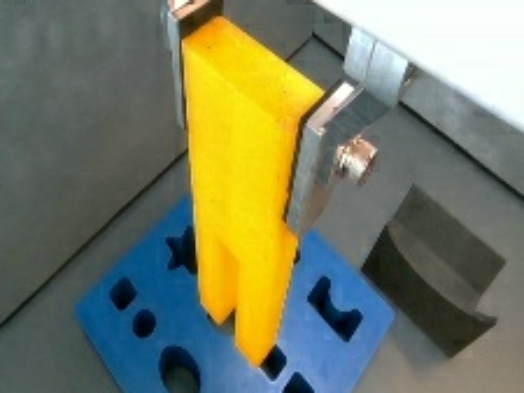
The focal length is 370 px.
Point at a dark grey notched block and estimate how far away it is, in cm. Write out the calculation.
Pixel: (438, 270)
Opposite edges: (400, 309), (474, 235)
Size in the image = sqrt((474 - 400)**2 + (309 - 235)**2) = 105 px
Physical size ~ 11.4 cm
Distance from the camera = focal length * physical size / size in the image = 370 * 11.4 / 105 = 40.2 cm
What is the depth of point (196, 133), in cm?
15.1
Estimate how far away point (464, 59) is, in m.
0.07
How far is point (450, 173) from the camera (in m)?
0.51
